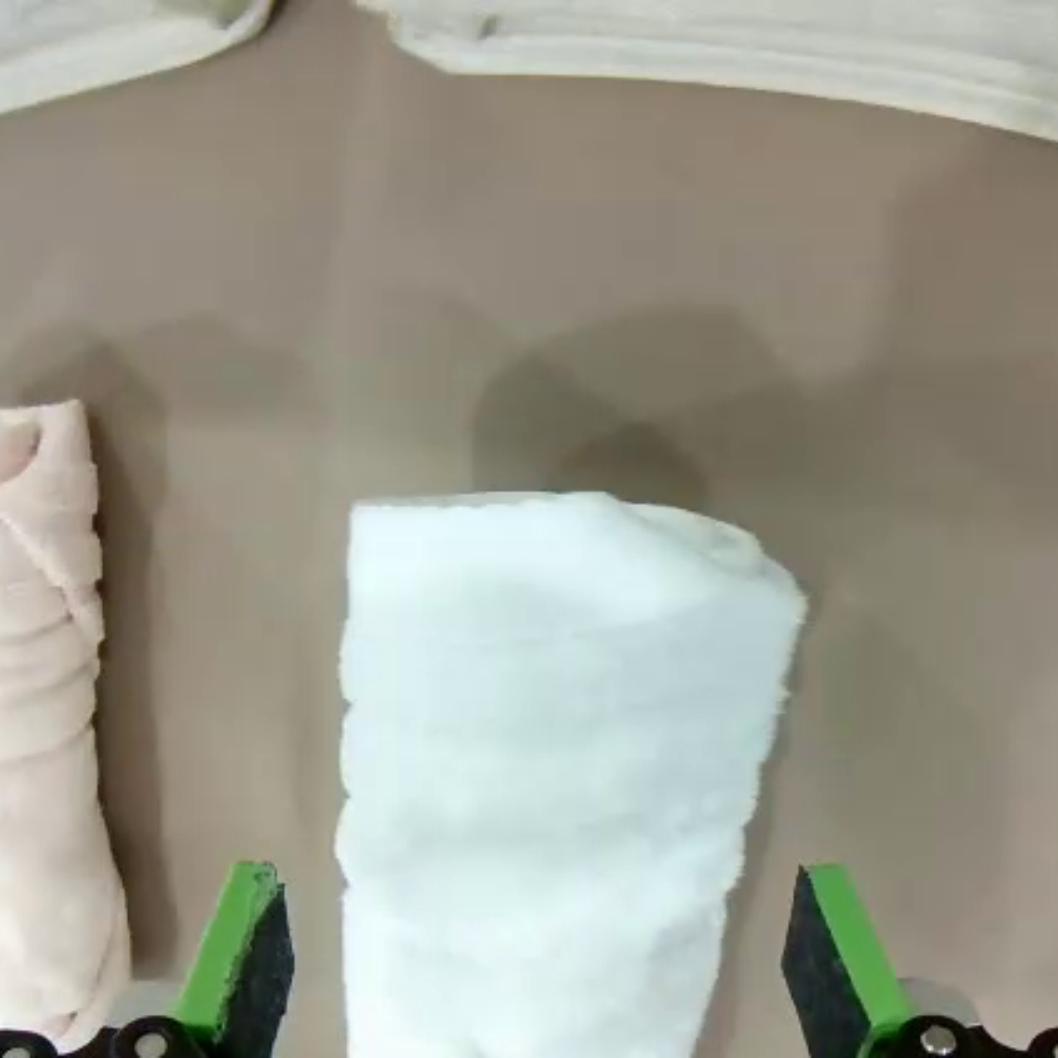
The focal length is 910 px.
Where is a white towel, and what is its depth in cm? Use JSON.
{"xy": [552, 802], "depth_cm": 14.9}
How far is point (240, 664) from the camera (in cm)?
24.3
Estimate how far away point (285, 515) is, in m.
0.224
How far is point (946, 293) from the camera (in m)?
0.168
